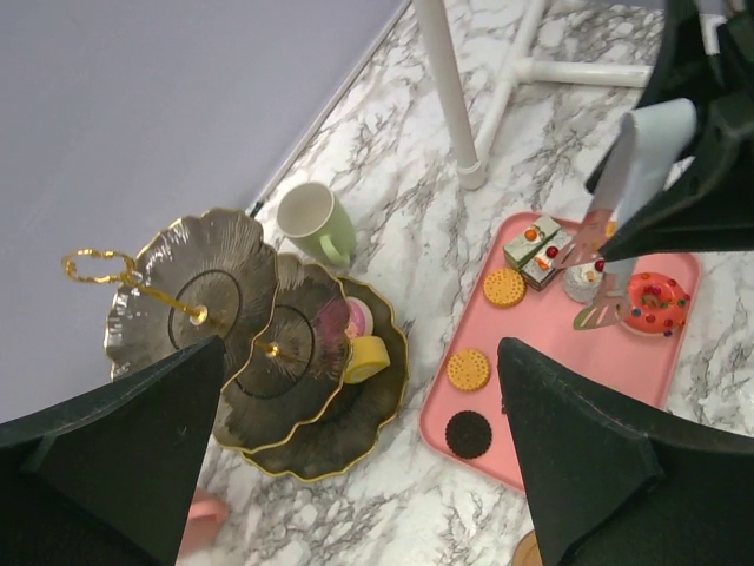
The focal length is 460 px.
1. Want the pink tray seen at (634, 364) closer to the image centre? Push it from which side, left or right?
right
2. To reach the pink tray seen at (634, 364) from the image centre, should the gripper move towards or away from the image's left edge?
away from
